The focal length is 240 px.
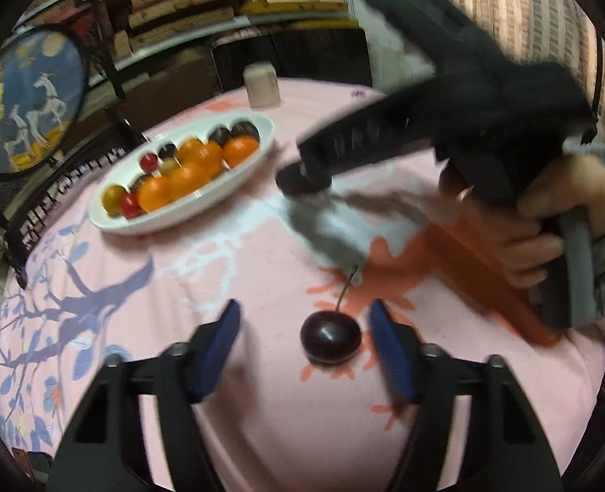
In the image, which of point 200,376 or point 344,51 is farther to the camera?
point 344,51

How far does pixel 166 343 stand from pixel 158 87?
1.173 meters

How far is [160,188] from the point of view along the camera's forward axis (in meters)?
0.200

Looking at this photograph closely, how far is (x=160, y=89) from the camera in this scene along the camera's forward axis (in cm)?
79.0

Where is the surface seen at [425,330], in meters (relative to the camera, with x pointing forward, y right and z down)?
(0.117, 0.069, 0.048)

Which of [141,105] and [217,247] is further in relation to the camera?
[141,105]

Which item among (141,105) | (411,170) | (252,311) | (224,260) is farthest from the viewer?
(141,105)

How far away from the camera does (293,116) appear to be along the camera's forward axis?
1.160 ft

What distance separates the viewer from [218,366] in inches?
3.34

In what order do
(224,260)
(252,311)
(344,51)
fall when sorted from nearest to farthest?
1. (252,311)
2. (224,260)
3. (344,51)

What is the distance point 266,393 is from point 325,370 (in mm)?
33

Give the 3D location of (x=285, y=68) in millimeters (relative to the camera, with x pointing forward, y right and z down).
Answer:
(1760, -160, -1618)

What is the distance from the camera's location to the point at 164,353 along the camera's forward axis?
2.79 inches

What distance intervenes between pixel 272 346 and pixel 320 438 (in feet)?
0.192

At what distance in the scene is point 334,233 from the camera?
0.178m

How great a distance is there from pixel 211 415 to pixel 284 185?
0.491ft

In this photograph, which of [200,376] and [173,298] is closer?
[200,376]

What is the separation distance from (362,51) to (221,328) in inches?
65.74

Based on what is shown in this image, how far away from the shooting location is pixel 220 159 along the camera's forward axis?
0.227 meters

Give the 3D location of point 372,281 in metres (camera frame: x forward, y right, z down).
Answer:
(0.147, 0.044, 0.023)

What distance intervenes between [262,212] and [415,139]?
0.514 feet

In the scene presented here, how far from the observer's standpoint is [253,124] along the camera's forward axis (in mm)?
268

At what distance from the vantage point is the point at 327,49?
1.131m
